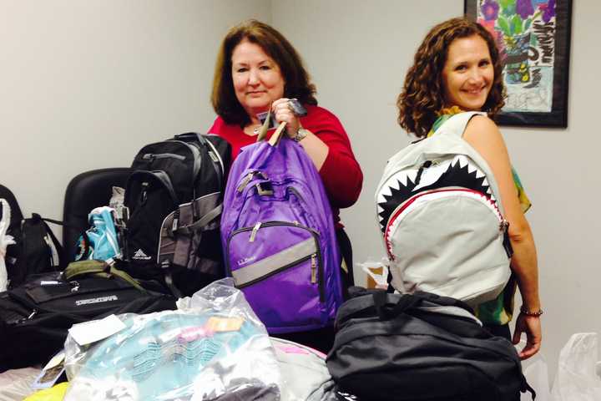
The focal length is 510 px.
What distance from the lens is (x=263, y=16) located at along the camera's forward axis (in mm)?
2846

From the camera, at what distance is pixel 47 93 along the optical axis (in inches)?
76.3

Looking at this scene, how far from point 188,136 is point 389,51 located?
122cm

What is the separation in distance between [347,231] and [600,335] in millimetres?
1231

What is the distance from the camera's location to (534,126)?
198cm

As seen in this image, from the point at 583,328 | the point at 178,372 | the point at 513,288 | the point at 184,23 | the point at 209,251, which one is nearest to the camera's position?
the point at 178,372

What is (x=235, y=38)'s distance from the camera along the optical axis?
5.24ft

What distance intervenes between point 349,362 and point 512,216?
0.48 metres

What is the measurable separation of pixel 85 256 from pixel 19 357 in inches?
22.6

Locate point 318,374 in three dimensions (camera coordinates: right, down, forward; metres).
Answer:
(0.03, 0.32, 0.95)

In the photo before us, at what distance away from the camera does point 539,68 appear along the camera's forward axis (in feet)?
6.29

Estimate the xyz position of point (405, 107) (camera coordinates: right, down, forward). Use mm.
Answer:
(265, -236, 1300)

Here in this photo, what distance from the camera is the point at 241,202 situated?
1339 mm

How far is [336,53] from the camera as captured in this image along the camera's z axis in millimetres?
2611

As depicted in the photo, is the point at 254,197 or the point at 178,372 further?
the point at 254,197

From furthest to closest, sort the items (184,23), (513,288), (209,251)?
1. (184,23)
2. (209,251)
3. (513,288)

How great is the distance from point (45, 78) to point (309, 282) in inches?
53.6

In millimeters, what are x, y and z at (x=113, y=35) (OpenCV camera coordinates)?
(-779, -685, 2133)

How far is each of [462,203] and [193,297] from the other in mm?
621

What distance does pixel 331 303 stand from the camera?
1.27m

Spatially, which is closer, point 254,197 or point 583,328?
point 254,197

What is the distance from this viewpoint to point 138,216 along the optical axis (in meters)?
1.50

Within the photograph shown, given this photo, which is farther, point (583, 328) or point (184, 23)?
point (184, 23)
